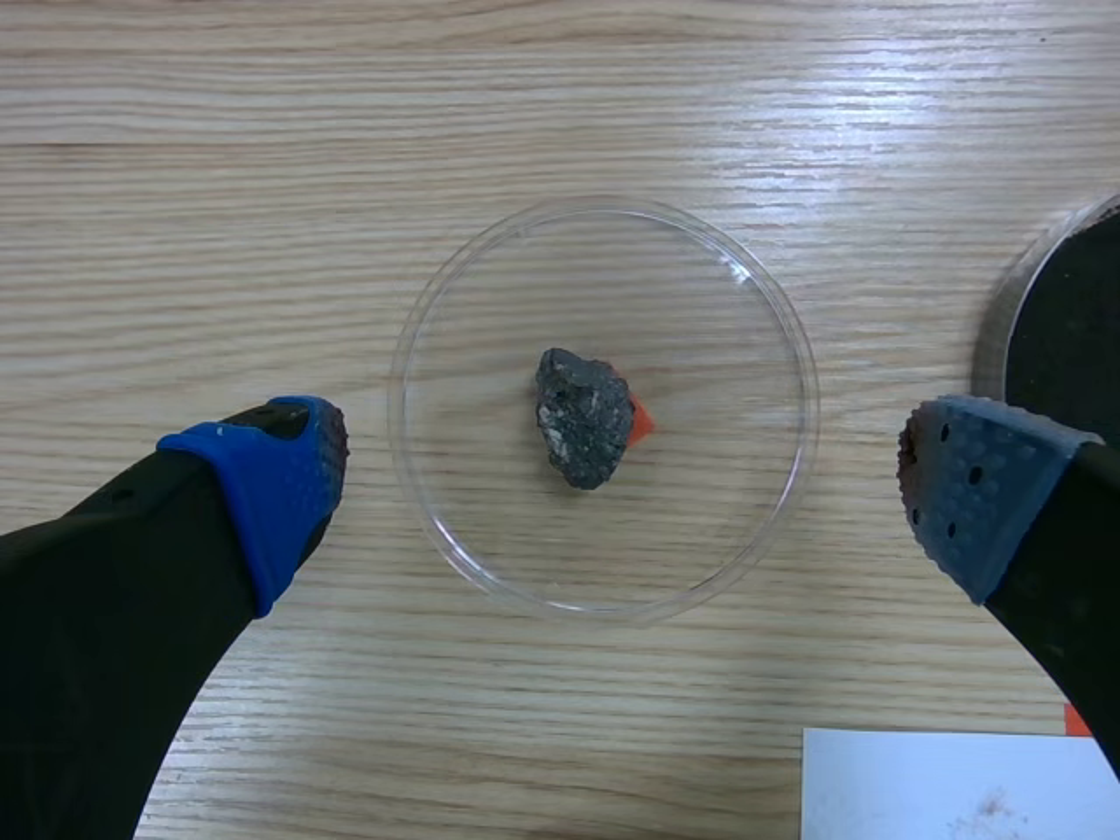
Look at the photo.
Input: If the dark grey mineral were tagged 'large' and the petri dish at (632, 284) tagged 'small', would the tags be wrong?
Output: yes
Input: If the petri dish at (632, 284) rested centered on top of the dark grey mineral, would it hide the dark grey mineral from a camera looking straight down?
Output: yes
